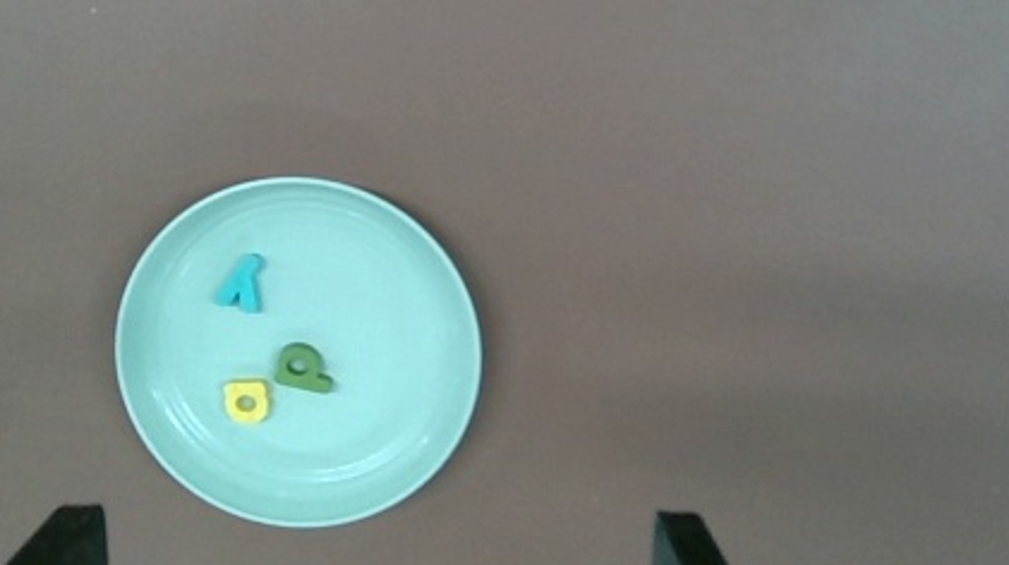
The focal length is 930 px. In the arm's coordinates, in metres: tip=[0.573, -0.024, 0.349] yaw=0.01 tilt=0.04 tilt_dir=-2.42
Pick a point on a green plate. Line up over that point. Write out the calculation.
Green plate: pixel (396, 444)
Going straight down, the gripper lands at: (441, 213)
Gap right in the picture: about -0.026 m
Gap up in the picture: about -0.131 m
Picture right, in the arm's axes = (cos(yaw), sin(yaw)) = (cos(0.01), sin(0.01)) = (1.000, 0.010)
Picture up, in the arm's axes = (-sin(yaw), cos(yaw)) = (-0.010, 1.000)
Move = gap right * picture right + gap up * picture up = -0.026 * (1.000, 0.010) + (-0.131) * (-0.010, 1.000) = (-0.025, -0.131) m
New position = tip + move = (0.573, -0.024) + (-0.025, -0.131) = (0.548, -0.155) m
Distance to move = sqrt((-0.025)^2 + (-0.131)^2) = 0.133 m
Lined up before the move (within 0.02 m)? 0.133 >= 0.02, so no
